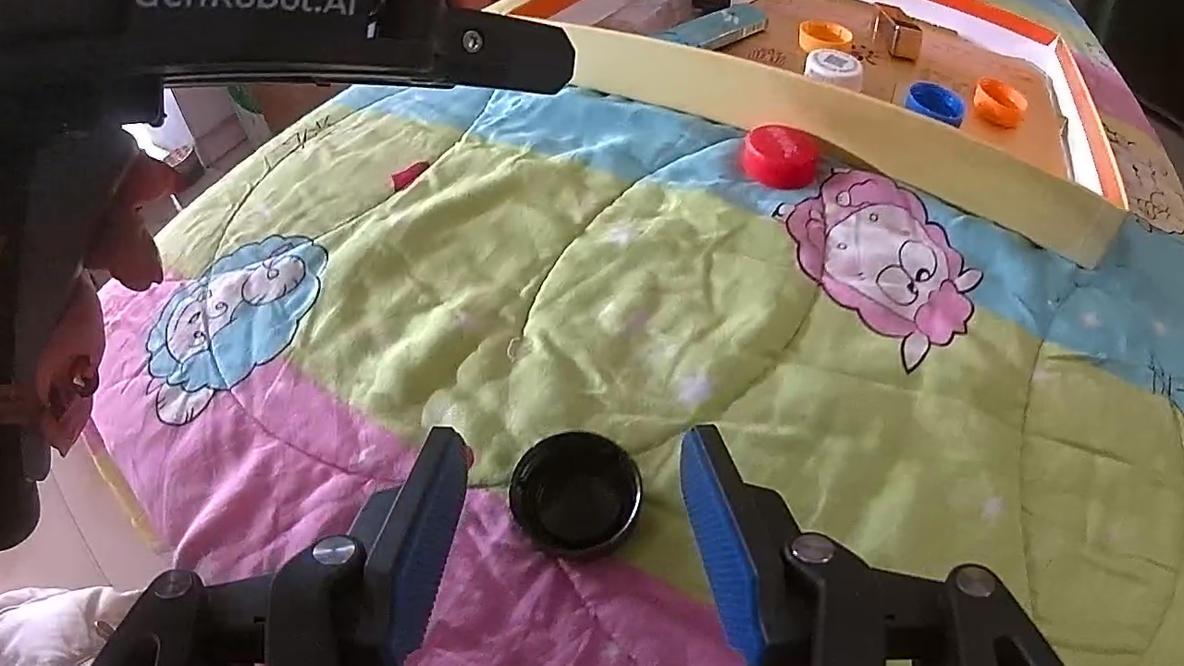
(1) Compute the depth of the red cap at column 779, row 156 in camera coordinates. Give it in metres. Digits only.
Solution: 0.200
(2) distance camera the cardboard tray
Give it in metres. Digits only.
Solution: 0.193
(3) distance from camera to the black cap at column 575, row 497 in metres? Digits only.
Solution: 0.127
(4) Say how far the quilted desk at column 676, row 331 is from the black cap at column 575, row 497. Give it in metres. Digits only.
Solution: 0.060
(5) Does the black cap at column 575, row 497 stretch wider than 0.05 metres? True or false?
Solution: False.
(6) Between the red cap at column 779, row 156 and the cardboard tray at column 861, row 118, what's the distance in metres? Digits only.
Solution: 0.038
